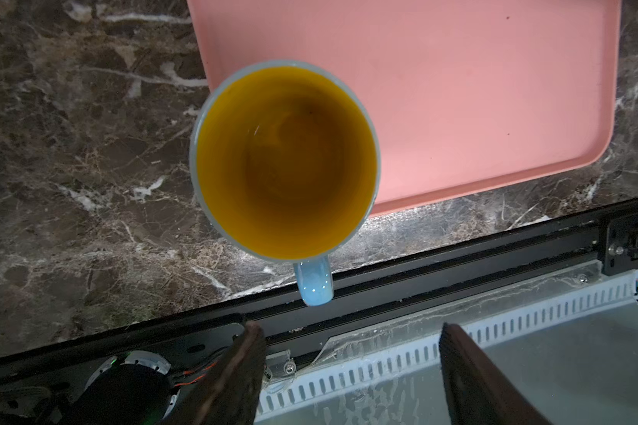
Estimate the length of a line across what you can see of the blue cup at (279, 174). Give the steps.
Actual span ≈ 8.3 cm
Edges: (245, 250), (325, 72)
Span in the image = √((325 − 245)² + (250 − 72)²) = 195 px
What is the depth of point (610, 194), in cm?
30.6
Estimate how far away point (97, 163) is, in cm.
20.4
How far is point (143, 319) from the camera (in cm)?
23.3
